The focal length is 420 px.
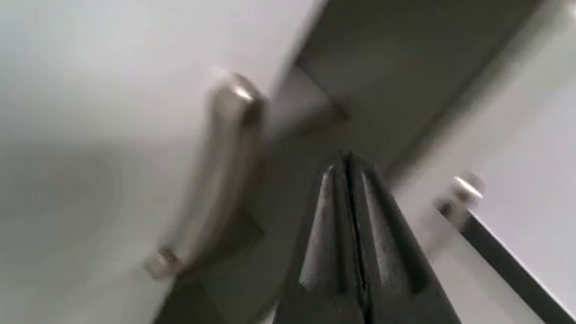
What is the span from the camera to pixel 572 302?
106.6cm

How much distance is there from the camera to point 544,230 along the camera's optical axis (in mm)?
1070

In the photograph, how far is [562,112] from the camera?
0.973 m

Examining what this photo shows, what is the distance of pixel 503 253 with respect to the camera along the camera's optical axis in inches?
45.55

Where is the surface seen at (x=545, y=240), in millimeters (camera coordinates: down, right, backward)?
(208, 682, -1074)

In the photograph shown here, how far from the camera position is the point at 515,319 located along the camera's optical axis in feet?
3.659

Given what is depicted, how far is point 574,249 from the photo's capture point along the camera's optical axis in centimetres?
103.3

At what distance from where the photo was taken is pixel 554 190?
3.376 ft

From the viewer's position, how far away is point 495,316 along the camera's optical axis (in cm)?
110.5

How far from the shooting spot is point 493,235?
116.5 centimetres
